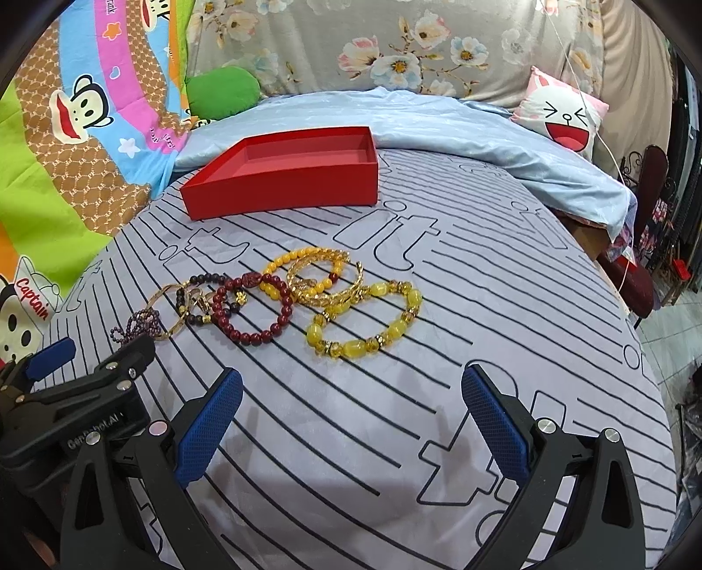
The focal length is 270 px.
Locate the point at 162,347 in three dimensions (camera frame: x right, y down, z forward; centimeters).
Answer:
(-14.6, 4.0, 16.9)

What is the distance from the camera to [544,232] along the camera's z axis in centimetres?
25.7

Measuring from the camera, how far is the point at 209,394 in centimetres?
8.6

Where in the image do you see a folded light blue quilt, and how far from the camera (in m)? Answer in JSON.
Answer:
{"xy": [439, 132], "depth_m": 0.470}

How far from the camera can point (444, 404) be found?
0.138 m

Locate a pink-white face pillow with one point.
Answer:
(562,114)

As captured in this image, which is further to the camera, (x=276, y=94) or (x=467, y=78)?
(x=276, y=94)

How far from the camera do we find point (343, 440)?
127 millimetres

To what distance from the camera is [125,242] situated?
28.3 cm

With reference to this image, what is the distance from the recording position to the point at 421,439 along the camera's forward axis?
0.124 metres

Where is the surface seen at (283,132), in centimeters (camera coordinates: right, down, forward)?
(-12.7, -30.0, 42.4)

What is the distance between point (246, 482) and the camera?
0.353ft

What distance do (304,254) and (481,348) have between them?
0.525ft

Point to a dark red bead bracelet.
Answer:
(252, 311)

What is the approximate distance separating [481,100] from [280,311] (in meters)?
1.297

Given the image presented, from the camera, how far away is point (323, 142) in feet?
1.443

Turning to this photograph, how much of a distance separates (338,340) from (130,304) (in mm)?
212

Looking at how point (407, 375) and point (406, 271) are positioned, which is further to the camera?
point (406, 271)

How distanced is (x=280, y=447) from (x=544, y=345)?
0.185m

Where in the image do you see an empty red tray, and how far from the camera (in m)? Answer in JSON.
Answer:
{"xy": [281, 184], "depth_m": 0.270}

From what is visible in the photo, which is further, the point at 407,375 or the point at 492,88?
the point at 492,88

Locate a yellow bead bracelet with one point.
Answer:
[364,325]
